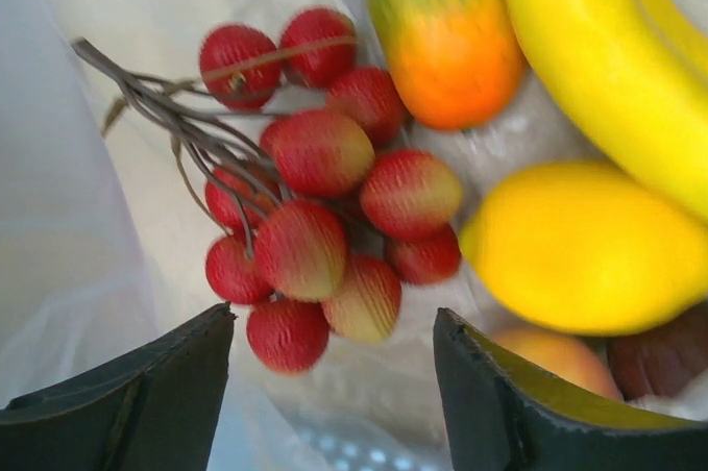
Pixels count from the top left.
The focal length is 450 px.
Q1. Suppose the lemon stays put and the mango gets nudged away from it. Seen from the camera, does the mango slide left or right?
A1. Left.

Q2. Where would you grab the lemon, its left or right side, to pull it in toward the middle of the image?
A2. Left.

